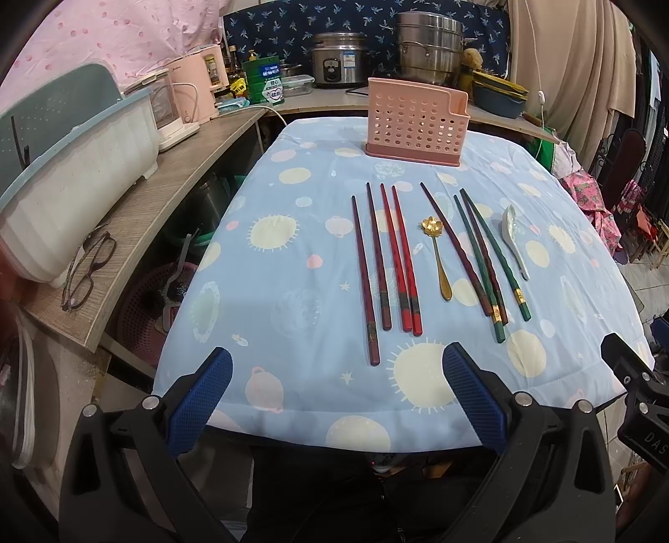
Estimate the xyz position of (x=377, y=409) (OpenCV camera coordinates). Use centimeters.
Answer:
(3.3, 10.9, 17.9)

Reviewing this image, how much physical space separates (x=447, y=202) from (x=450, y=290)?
0.533 feet

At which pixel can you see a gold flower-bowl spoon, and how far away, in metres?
(437, 255), 0.280 metres

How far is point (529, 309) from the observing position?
0.735 feet

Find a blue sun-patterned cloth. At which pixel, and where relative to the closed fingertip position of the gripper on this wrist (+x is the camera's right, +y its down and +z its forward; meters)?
(293, 293), offset (-0.042, -0.013, 0.124)

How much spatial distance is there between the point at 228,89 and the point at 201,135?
0.461 metres

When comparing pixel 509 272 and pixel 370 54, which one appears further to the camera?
pixel 370 54

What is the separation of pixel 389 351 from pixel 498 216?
0.272 meters

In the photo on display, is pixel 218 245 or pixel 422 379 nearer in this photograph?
pixel 422 379

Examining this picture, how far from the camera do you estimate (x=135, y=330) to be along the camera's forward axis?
496mm

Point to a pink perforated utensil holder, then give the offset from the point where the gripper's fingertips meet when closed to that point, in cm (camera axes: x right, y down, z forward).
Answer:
[416, 121], offset (14.0, -29.0, 24.1)

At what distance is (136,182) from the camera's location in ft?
1.272

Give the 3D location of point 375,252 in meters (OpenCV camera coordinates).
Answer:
(0.045, -0.021, 0.284)

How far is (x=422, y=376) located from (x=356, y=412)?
0.063 metres

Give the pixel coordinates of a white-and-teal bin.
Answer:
[71,176]

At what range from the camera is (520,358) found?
0.189m

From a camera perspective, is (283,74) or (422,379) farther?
(283,74)

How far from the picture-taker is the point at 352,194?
14.12 inches

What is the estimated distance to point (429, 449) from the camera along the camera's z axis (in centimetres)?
15.8

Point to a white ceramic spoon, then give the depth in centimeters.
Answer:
[509,225], 29.1 centimeters

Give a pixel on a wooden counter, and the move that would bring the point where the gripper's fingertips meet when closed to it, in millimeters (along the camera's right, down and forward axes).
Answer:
(138, 217), offset (-292, -114, 164)

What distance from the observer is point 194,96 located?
1.730 feet

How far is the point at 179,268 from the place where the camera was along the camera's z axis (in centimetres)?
56.3
